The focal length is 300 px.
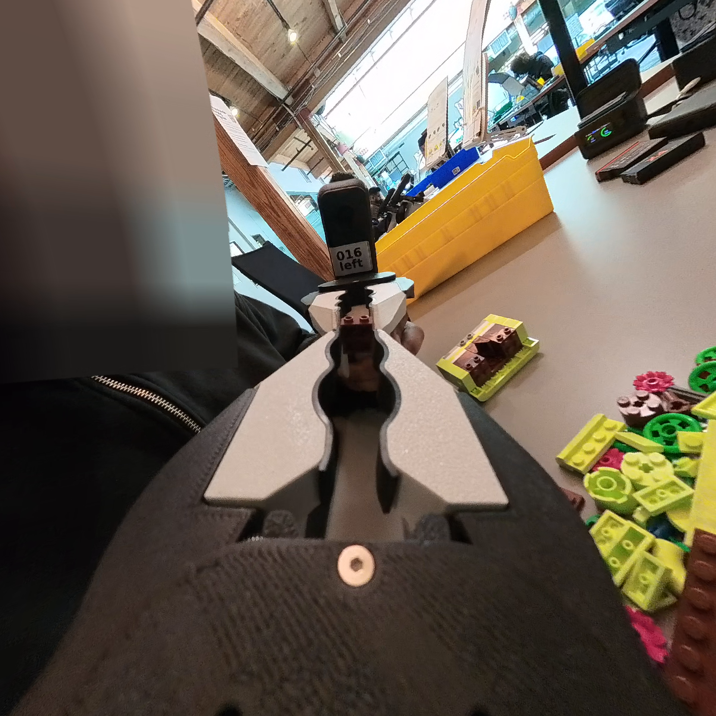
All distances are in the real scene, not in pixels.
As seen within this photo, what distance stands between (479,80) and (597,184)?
0.95 metres

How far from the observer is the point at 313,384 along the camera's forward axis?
0.315ft

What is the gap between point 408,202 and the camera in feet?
3.92

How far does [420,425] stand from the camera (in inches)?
3.22

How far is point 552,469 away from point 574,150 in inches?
28.16

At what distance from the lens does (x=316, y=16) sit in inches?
161.05

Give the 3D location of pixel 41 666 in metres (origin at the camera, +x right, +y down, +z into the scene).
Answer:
(-0.127, 0.124, 0.121)

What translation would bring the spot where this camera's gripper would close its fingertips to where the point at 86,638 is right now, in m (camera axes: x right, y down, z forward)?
(-0.041, 0.056, -0.108)

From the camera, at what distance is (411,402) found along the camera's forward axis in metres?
0.09

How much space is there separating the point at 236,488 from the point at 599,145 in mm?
672

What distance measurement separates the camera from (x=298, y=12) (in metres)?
3.82

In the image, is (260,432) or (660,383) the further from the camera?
(660,383)

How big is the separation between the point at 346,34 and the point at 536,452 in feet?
21.57

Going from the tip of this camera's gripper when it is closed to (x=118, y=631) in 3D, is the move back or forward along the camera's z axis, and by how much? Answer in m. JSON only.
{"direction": "back", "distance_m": 0.107}

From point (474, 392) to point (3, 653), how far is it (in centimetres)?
26.7

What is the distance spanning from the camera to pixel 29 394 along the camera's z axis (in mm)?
174

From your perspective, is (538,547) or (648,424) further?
(648,424)

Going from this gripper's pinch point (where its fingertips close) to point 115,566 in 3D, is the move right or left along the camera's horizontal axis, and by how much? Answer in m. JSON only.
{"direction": "left", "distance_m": 0.043}

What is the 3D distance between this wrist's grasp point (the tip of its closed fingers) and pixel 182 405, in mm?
160

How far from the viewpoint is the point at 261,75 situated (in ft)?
12.93

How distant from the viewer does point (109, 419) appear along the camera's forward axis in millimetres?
193

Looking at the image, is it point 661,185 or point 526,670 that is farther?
point 661,185

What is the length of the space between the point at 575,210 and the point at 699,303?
270 mm

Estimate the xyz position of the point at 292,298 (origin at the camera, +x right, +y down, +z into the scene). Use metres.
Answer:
(-0.272, -0.244, 1.242)

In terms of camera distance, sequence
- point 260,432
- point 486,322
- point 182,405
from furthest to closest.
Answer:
point 486,322 → point 182,405 → point 260,432

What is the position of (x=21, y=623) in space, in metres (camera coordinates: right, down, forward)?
(-0.139, 0.110, 0.124)

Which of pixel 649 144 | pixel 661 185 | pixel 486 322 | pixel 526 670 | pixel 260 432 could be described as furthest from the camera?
pixel 649 144
